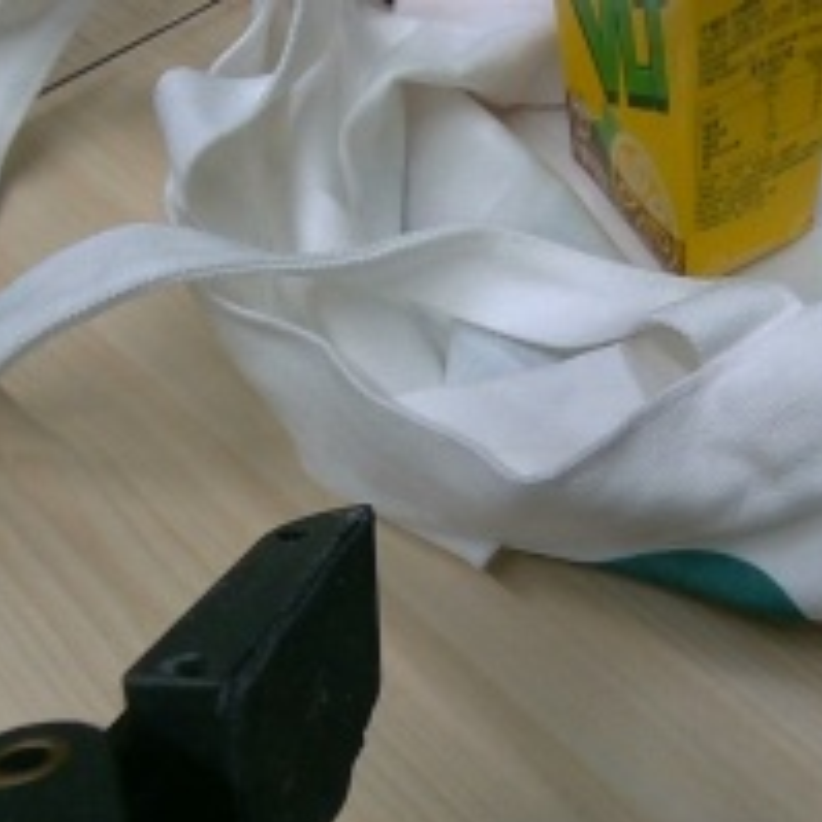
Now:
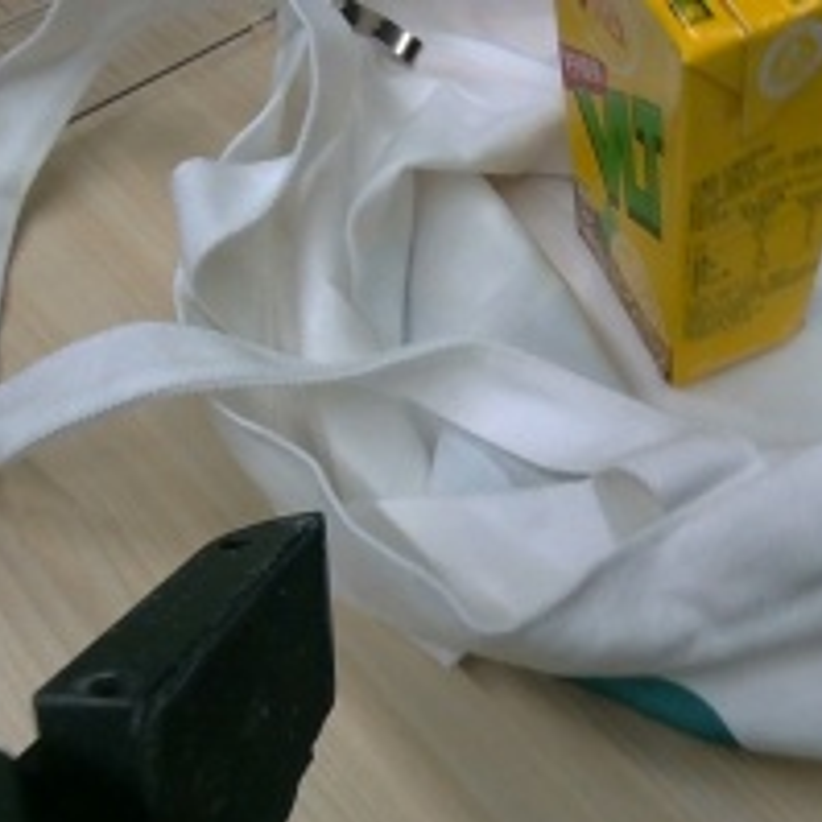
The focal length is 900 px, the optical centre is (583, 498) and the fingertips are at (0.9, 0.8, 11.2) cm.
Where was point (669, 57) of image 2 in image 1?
out of view
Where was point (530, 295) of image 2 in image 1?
[534, 198]
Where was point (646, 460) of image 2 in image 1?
[678, 310]
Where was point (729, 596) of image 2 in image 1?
[778, 443]
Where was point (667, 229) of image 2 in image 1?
[673, 96]
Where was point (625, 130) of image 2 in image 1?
[623, 5]
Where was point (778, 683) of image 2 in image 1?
out of view
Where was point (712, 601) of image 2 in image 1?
[761, 448]
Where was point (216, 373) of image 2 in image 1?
[215, 261]
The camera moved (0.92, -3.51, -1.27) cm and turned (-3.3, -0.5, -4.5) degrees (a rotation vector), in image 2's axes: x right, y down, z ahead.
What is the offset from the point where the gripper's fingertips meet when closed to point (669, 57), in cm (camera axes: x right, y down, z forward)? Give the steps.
In image 1: out of view, so can't triangulate
Depth by eye ≈ 15.4 cm
Right of the camera = (x − centre x) × depth / focal length = (669 − 583) × 15.4 / 900 = 1.5 cm
Down from the camera = (y − centre y) × depth / focal length = (57 − 498) × 15.4 / 900 = -7.5 cm
From the fingertips = (right, down, depth) − fingertips = (1.5, -7.5, 15.4) − (0.9, 0.8, 11.2) = (0.6, -8.3, 4.2) cm
Between the fingers? no
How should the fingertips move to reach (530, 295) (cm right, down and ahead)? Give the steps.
In image 1: (534, 198)
Lens distortion: small
Without the rotation = (534, 198) rotated by (3.3, 0.5, 4.5) degrees = (567, 137)
Shift in y = 137 − 295 = -158 px
Pixels from centre = 137 − 498 = -361 px
Depth = (focal length × move down − pixels from centre × move ahead) / shift = (900 × (-3.51) − (-361) × (-1.27)) / (-158) = (-3159 − 458.47) / (-158) = -3617.47 / (-158) = 22.9 cm
Right of the camera = (x − centre x) × depth / focal length = (530 − 583) × 22.9 / 900 = -1.3 cm
Down from the camera = (y − centre y) × depth / focal length = (295 − 498) × 22.9 / 900 = -5.2 cm
From the fingertips = (right, down, depth) − fingertips = (-1.3, -5.2, 22.9) − (0.9, 0.8, 11.2) = (-2.2, -6.0, 11.7) cm
Between the fingers? no
